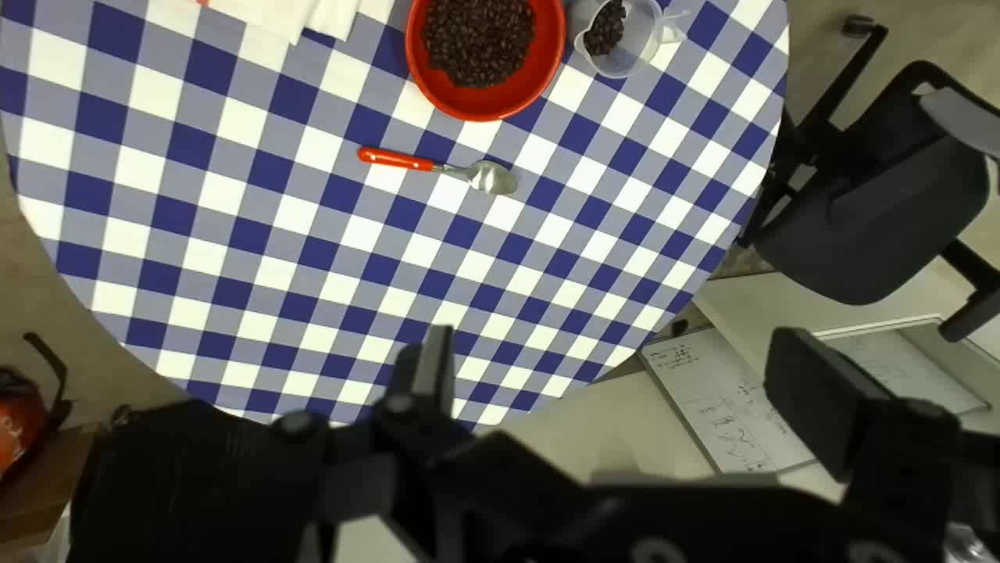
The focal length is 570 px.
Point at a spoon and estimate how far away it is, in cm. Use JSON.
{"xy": [422, 163], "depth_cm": 66.7}
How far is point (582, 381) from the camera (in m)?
0.979
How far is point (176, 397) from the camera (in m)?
1.669
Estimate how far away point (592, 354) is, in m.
0.948
